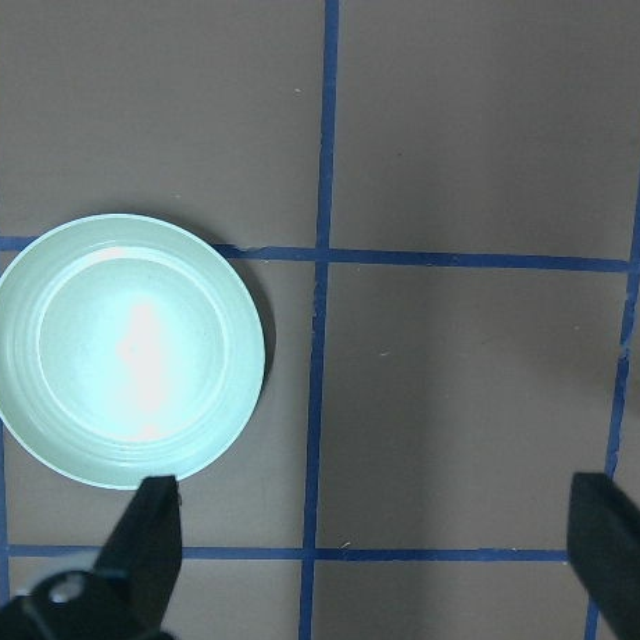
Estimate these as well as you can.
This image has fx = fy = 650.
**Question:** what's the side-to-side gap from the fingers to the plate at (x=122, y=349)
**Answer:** Left 7 inches

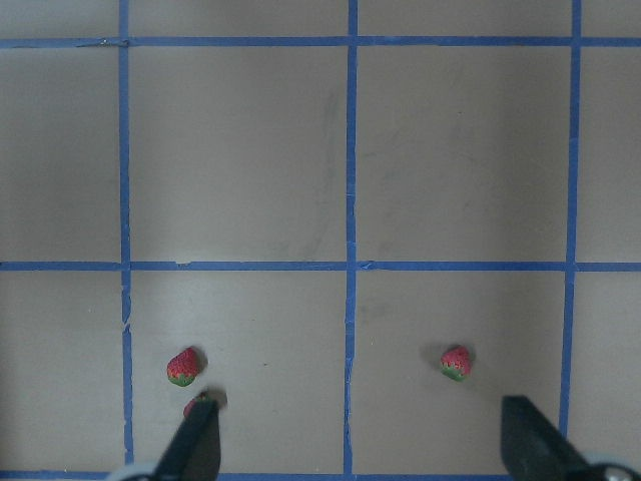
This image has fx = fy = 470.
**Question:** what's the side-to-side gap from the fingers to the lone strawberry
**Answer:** Right 5 inches

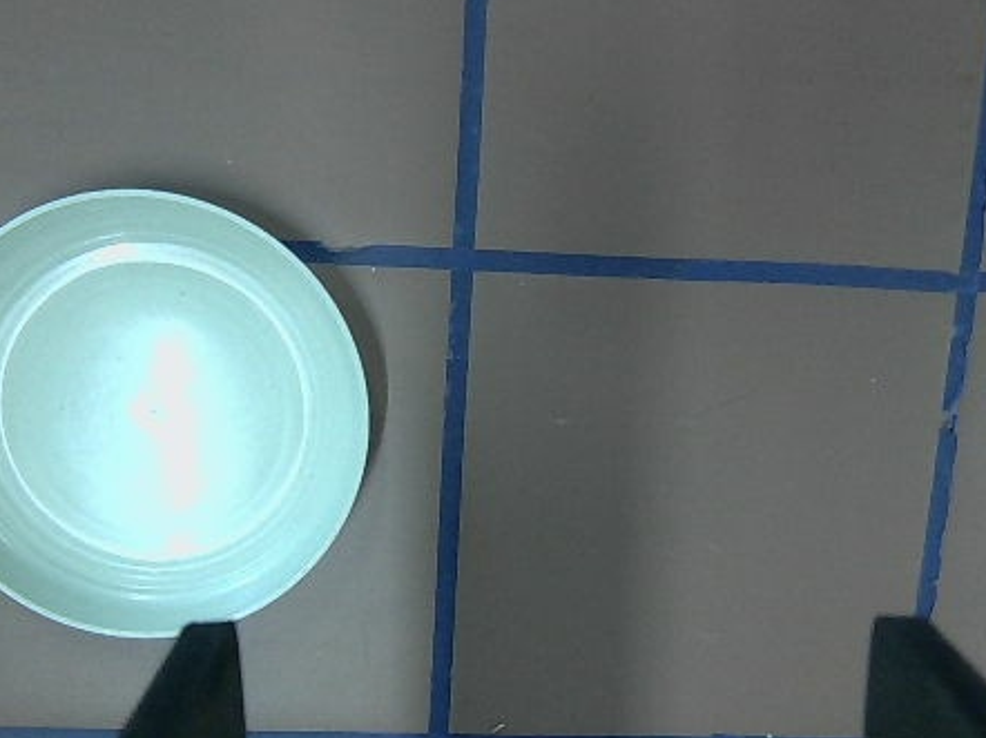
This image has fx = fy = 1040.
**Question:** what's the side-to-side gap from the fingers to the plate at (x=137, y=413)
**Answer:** Left 7 inches

